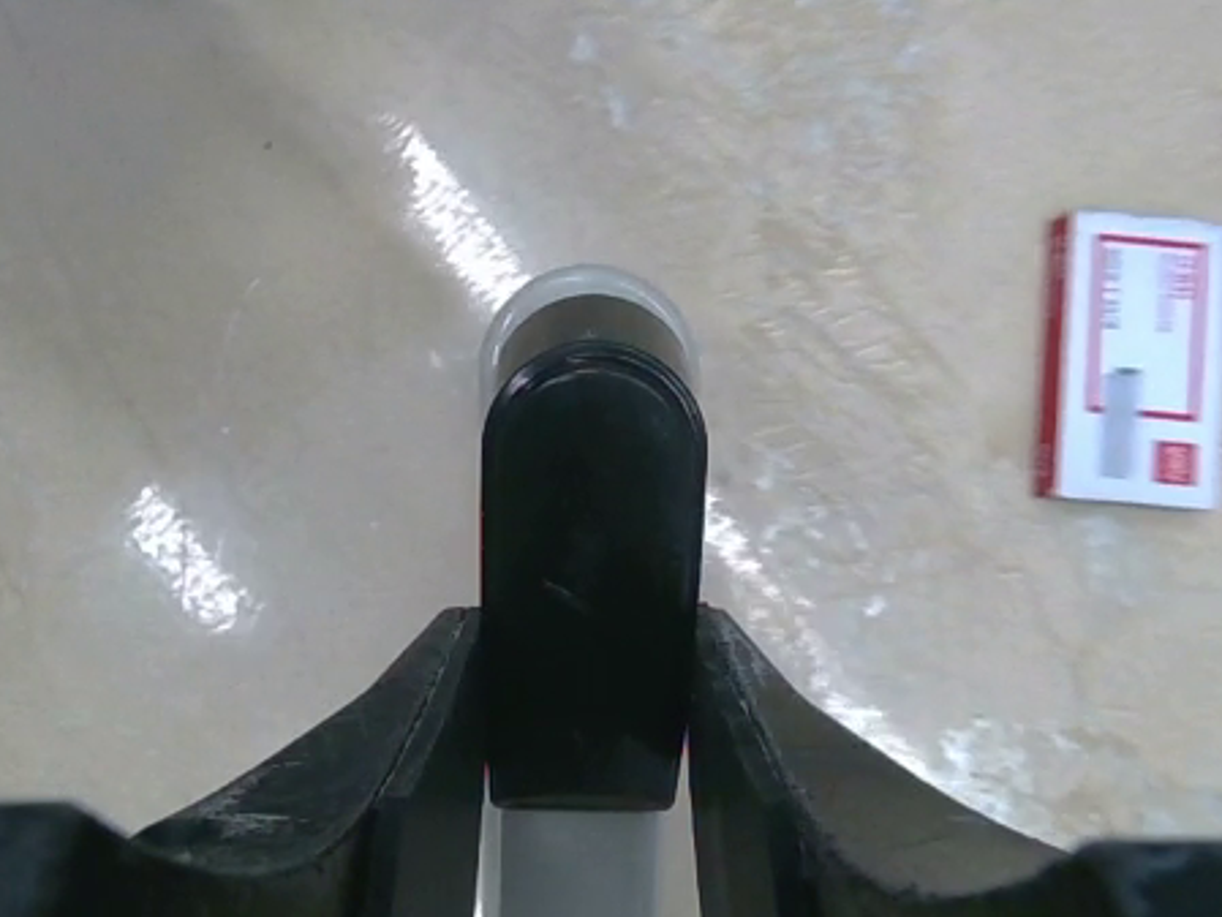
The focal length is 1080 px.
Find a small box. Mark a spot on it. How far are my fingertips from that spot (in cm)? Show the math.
Where the fingertips would meet: pixel (588, 632), depth ≈ 14.9 cm
Small box: pixel (1136, 336), depth ≈ 24.9 cm
Ahead = object depth - fingertip depth = 24.9 - 14.9 = 10.0 cm
Right of the fingertips ≈ 12.7 cm
Down from the fingertips ≈ -5.7 cm
Distance = sqrt(ahead^2 + right^2 + down^2) = sqrt(10.0^2 + 12.7^2 + (-5.7)^2) = 17.1 cm
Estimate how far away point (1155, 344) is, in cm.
24.9
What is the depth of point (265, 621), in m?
0.25
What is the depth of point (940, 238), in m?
0.26
